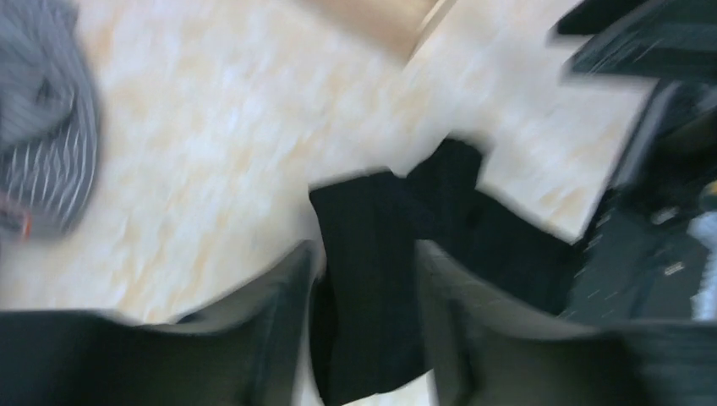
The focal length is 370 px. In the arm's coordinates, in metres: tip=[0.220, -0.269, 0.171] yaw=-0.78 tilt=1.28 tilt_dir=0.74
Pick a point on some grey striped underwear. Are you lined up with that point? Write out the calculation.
Grey striped underwear: at (48, 97)
Spot straight below the gripper: (334, 298)
Offset right in the picture ≈ -0.218 m
Offset up in the picture ≈ 0.134 m
Picture right, in the arm's axes = (cos(yaw), sin(yaw)) = (cos(-0.78), sin(-0.78)) = (0.711, -0.703)
Picture up, in the arm's axes = (-sin(yaw), cos(yaw)) = (0.703, 0.711)
Move = offset right × picture right + offset up × picture up = -0.218 × (0.711, -0.703) + 0.134 × (0.703, 0.711) = (-0.061, 0.249) m
Target = tip + move = (0.220, -0.269) + (-0.061, 0.249) = (0.159, -0.020) m
Length of the move = √((-0.061)² + 0.249²) = 0.256 m
Lined up (within 0.02 m)? 0.256 ≥ 0.02, so no
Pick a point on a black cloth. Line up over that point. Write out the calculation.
Black cloth: at (381, 211)
Spot straight below the gripper: (334, 298)
Offset right in the picture ≈ 0.035 m
Offset up in the picture ≈ 0.070 m
Picture right, in the arm's axes = (cos(yaw), sin(yaw)) = (cos(-0.78), sin(-0.78)) = (0.711, -0.703)
Picture up, in the arm's axes = (-sin(yaw), cos(yaw)) = (0.703, 0.711)
Move = offset right × picture right + offset up × picture up = 0.035 × (0.711, -0.703) + 0.070 × (0.703, 0.711) = (0.074, 0.025) m
Target = tip + move = (0.220, -0.269) + (0.074, 0.025) = (0.294, -0.244) m
Length of the move = √(0.074² + 0.025²) = 0.078 m
Lined up before moving (within 0.02 m)? 0.078 ≥ 0.02, so no
